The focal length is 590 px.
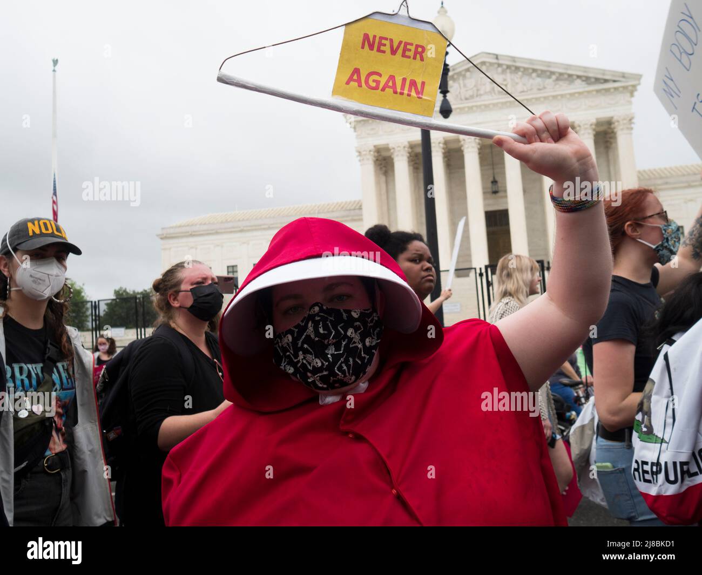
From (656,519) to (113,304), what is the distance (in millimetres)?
21443

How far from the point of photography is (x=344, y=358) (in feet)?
5.78

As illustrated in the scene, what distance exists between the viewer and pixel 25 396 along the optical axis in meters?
2.93

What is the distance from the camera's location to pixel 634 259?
3074mm

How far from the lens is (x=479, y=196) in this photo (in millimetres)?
38875

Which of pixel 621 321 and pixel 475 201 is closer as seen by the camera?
pixel 621 321

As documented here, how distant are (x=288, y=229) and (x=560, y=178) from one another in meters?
0.82

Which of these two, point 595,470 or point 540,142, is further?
point 595,470

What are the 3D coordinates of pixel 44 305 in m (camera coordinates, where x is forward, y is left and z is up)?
(3.25, 1.69, -0.10)

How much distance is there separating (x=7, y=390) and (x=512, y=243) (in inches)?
1513

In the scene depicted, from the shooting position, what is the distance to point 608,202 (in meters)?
3.09

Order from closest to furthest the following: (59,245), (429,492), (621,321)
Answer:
(429,492)
(621,321)
(59,245)

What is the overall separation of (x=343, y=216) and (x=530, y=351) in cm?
4452

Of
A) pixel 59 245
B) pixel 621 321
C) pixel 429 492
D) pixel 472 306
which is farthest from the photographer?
pixel 472 306

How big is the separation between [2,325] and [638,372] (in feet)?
10.4

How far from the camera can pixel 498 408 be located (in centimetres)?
163

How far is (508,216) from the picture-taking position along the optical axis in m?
42.1

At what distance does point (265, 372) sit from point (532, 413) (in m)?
0.87

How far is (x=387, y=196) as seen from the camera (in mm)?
42906

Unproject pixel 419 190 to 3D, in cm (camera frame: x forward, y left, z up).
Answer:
(4372, -507, 721)

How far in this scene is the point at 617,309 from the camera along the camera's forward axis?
2.79m

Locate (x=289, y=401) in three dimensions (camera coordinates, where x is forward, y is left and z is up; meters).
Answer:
(1.87, 0.20, -0.36)

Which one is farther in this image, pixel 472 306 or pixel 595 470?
pixel 472 306
